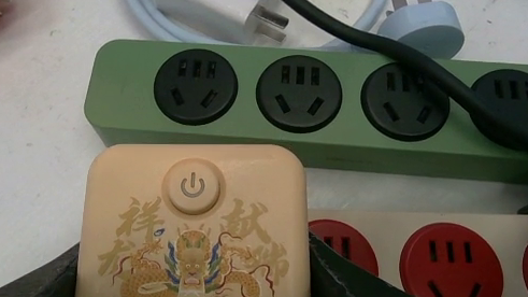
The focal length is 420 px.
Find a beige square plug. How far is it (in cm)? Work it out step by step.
Location: (193, 269)
Edge pixels: (79, 262), (308, 262)
Apparent size = 308 - 79 = 229 px
Actual size ≈ 5.4 cm
Depth = focal length · actual size / apparent size = 420 · 5.4 / 229 = 9.9 cm
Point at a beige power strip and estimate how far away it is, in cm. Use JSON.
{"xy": [491, 267], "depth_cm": 15.0}
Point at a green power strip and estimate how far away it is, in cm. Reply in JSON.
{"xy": [210, 93], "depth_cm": 17.9}
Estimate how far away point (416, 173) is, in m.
0.19
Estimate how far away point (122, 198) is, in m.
0.10
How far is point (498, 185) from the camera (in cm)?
19.2
